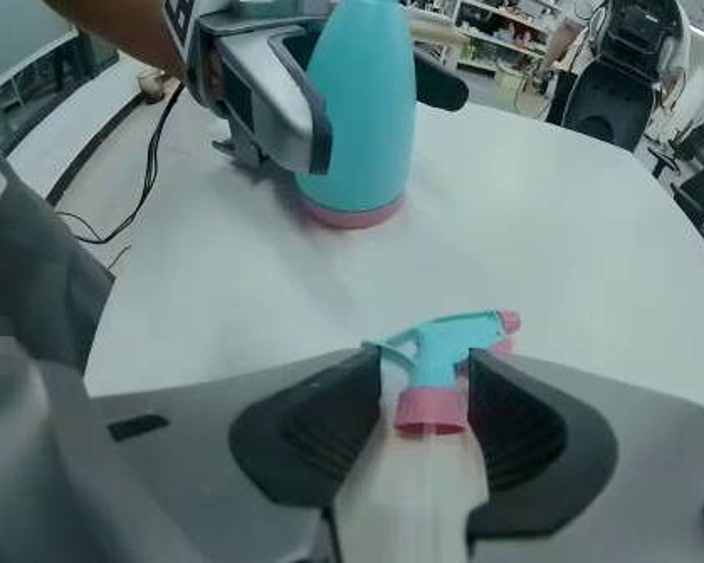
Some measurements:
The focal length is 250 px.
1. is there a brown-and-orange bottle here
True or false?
false
